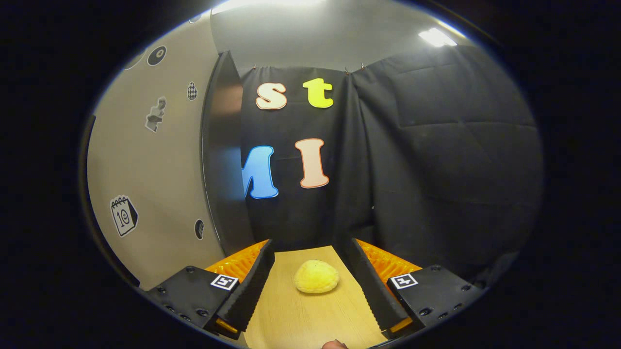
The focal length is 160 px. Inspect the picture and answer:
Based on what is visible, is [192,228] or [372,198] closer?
[192,228]

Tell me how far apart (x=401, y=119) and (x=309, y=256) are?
0.912 meters

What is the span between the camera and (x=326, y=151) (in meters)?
0.827

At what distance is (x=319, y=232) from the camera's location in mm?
818

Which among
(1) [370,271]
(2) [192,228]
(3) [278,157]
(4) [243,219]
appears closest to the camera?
(1) [370,271]

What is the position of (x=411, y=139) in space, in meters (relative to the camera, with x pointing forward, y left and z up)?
(0.602, -0.470, 0.206)

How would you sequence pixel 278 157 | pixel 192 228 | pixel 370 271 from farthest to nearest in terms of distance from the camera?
1. pixel 278 157
2. pixel 192 228
3. pixel 370 271

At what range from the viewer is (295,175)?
0.784 metres

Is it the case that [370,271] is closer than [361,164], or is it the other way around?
[370,271]

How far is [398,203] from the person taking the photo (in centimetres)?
66.9

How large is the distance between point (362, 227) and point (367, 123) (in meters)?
0.679

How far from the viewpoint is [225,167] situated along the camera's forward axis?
1.311ft

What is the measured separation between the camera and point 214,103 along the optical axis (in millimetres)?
276

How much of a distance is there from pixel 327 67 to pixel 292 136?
0.736 m

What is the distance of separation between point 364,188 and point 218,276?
0.816 metres

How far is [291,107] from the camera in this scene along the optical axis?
793 millimetres

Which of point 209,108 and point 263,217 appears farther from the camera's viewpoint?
point 263,217

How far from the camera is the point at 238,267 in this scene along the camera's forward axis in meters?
0.086

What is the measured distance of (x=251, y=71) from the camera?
2.492 feet

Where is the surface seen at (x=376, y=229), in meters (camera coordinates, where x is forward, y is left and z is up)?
(0.773, -0.363, -0.322)

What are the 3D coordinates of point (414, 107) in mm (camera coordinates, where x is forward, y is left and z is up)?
(556, -501, 388)

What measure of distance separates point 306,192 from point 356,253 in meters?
0.684

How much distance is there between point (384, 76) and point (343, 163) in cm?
66.2
